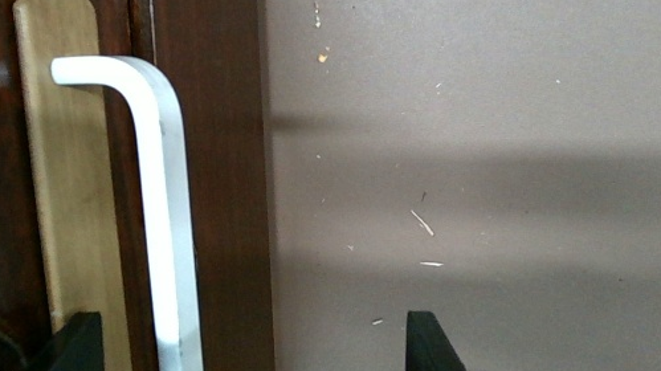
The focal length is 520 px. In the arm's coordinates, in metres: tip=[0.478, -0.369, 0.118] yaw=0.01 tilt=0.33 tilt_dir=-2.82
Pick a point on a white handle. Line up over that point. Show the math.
White handle: at (145, 88)
Going straight down, the gripper lands at: (341, 201)
Offset right in the picture ≈ -0.018 m
Offset up in the picture ≈ 0.078 m
Picture right, in the arm's axes = (cos(yaw), sin(yaw)) = (cos(0.01), sin(0.01)) = (1.000, 0.010)
Picture up, in the arm's axes = (-sin(yaw), cos(yaw)) = (-0.010, 1.000)
Move = offset right * picture right + offset up * picture up = -0.018 * (1.000, 0.010) + 0.078 * (-0.010, 1.000) = (-0.019, 0.078) m
Target = tip + move = (0.478, -0.369) + (-0.019, 0.078) = (0.459, -0.291) m
Length of the move = sqrt((-0.019)^2 + 0.078^2) = 0.080 m
Lined up already (within 0.02 m)? 0.080 >= 0.02, so no
